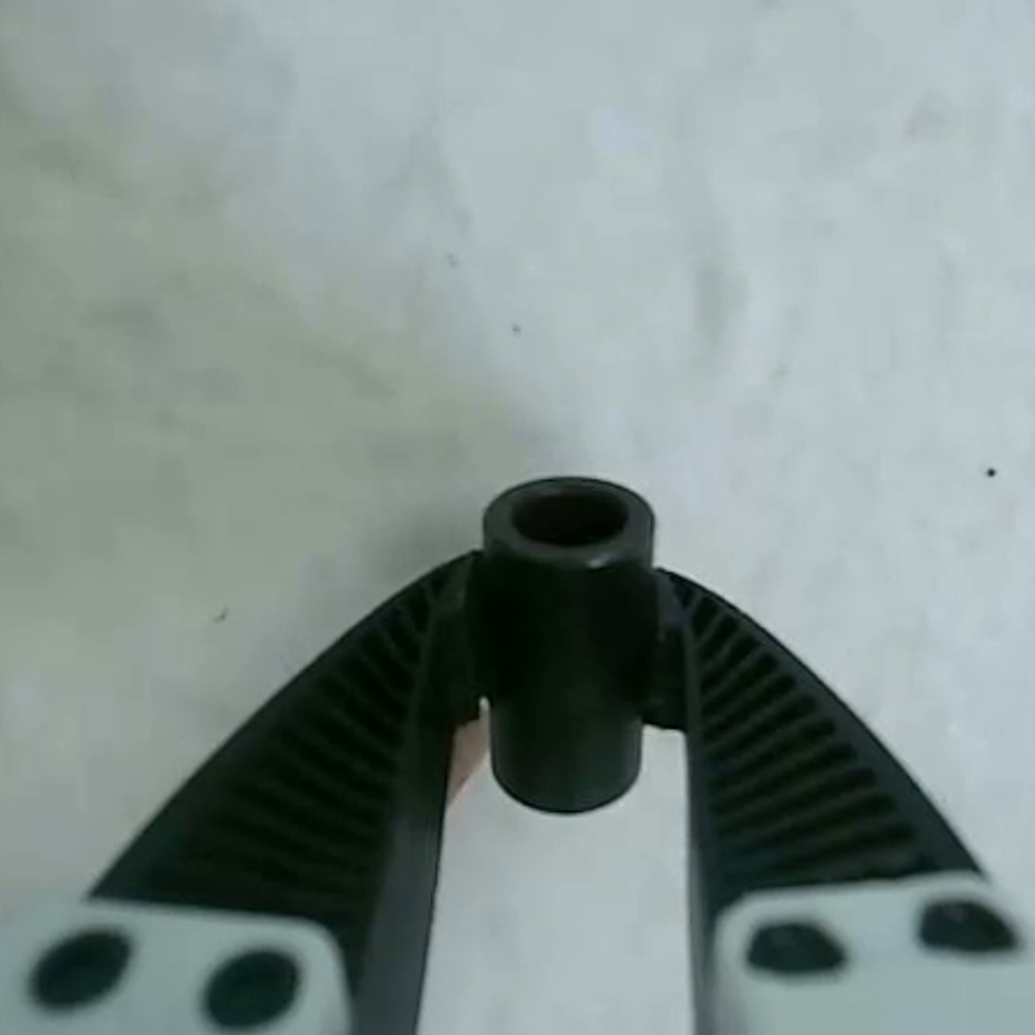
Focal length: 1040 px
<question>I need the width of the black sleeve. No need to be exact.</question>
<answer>2 cm</answer>
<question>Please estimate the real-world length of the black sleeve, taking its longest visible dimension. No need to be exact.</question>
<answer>4 cm</answer>
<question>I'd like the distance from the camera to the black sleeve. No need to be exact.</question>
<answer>12 cm</answer>
